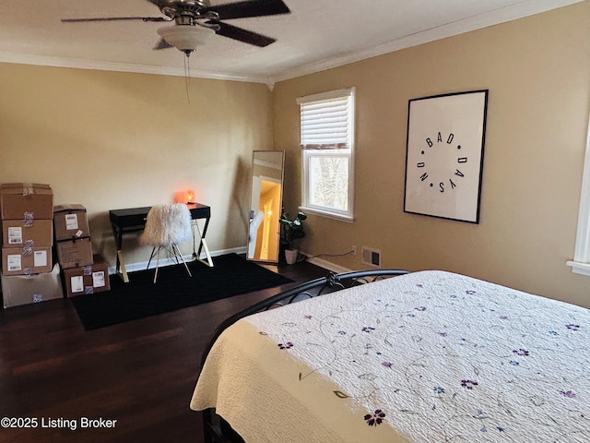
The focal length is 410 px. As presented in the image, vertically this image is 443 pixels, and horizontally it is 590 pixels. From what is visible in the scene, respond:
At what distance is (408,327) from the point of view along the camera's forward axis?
1538mm

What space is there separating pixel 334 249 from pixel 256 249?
1008 mm

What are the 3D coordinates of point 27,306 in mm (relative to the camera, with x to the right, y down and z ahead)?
(-2380, 758, 3631)

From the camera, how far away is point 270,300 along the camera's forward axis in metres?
1.84

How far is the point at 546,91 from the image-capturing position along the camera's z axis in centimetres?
256

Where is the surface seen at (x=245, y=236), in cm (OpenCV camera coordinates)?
(-66, 20, 550)

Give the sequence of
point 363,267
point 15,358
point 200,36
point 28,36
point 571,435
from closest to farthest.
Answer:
1. point 571,435
2. point 200,36
3. point 15,358
4. point 28,36
5. point 363,267

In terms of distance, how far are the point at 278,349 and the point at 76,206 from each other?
346 cm

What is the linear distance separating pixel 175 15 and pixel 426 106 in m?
2.08

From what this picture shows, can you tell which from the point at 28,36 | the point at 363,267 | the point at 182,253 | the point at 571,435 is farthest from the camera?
the point at 182,253

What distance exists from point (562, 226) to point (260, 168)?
3418mm

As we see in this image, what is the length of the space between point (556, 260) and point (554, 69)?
1189 mm

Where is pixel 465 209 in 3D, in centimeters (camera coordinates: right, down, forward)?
(129, -9, 310)

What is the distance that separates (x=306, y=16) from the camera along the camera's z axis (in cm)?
277

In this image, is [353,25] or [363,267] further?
[363,267]

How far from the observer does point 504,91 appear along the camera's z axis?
2775 millimetres

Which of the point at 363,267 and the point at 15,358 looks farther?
the point at 363,267

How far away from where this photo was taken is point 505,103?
278 centimetres

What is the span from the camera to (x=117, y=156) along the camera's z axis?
445 cm

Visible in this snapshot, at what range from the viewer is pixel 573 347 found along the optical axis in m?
1.39

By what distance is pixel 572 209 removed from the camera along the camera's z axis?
250cm

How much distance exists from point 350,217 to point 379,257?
0.54m

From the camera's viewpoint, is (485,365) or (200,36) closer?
(485,365)
